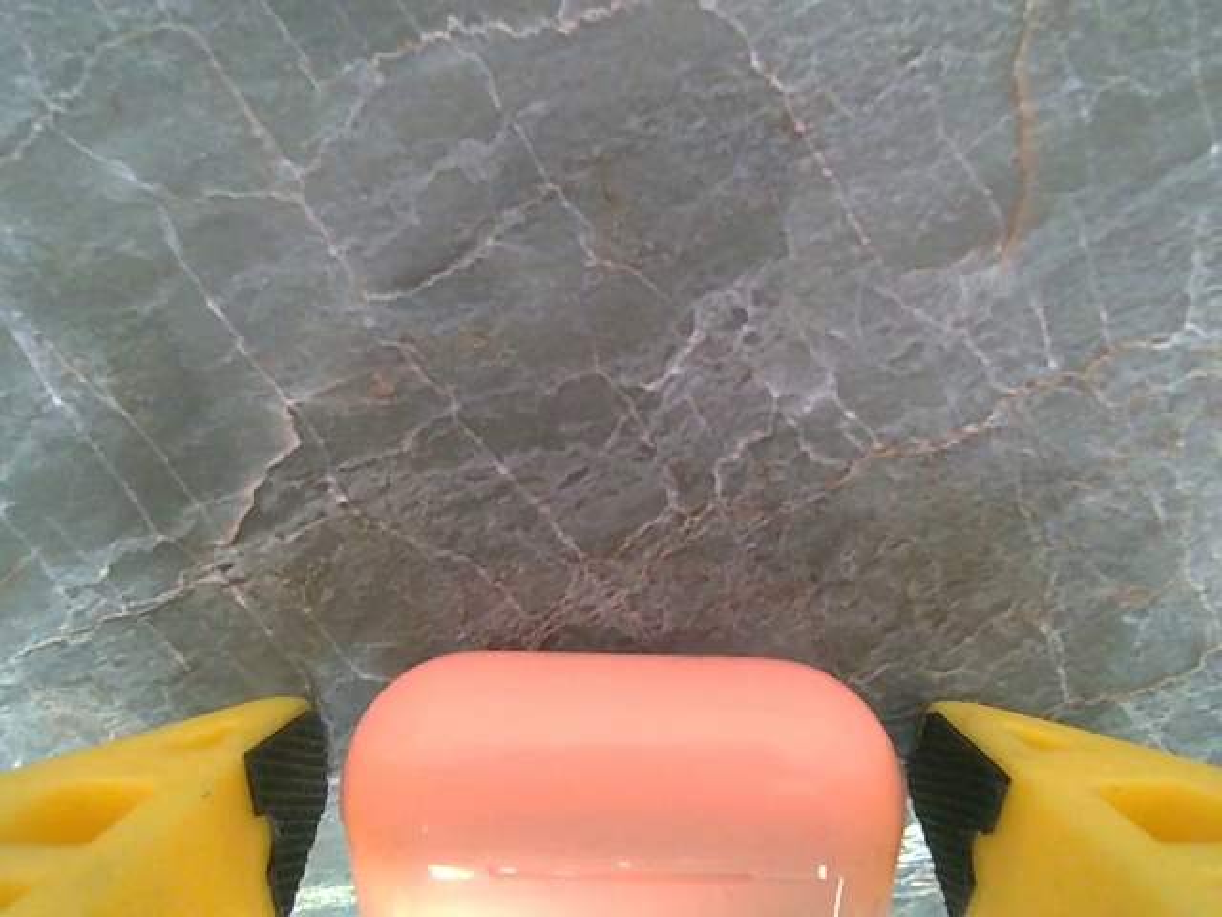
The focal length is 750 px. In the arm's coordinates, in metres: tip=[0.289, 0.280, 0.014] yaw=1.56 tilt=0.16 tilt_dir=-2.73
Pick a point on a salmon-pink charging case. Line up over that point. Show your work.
Salmon-pink charging case: pixel (524, 784)
Where the gripper would land: (621, 733)
Gap right in the image ~ -0.008 m
Gap up in the image ~ 0.010 m, ignoring height (the point only appears below the landing spot because of the viewpoint)
Image right, in the arm's axes = (cos(yaw), sin(yaw)) = (cos(1.56), sin(1.56)) = (0.011, 1.000)
Image up, in the arm's axes = (-sin(yaw), cos(yaw)) = (-1.000, 0.011)
Move = gap right * image right + gap up * image up = -0.008 * (0.011, 1.000) + 0.010 * (-1.000, 0.011) = (-0.010, -0.008) m
Goal = tip + move = (0.289, 0.280) + (-0.010, -0.008) = (0.279, 0.272) m
Length of the move = sqrt((-0.010)**2 + (-0.008)**2) = 0.013 m
Lined up already (within 0.02 m)? 0.013 < 0.02, so yes
